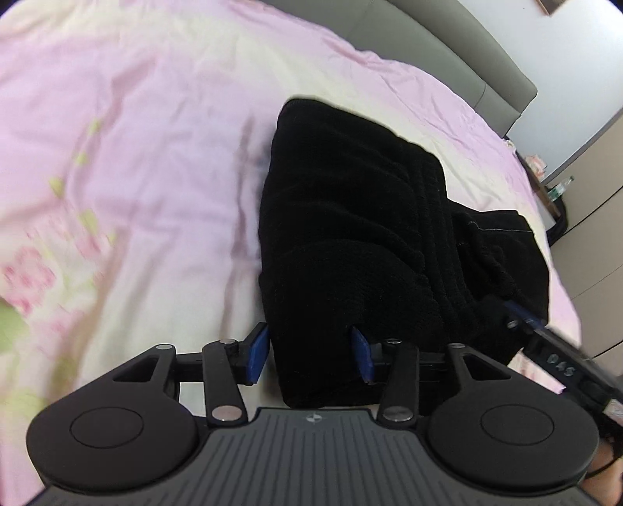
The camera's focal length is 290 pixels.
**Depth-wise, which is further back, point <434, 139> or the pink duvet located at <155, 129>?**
point <434, 139>

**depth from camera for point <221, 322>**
16.2 centimetres

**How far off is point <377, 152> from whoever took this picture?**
21.2 centimetres

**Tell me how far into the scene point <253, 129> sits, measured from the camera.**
27.2 centimetres

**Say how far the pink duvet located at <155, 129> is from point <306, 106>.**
13.2 centimetres

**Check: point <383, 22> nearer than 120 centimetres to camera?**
yes

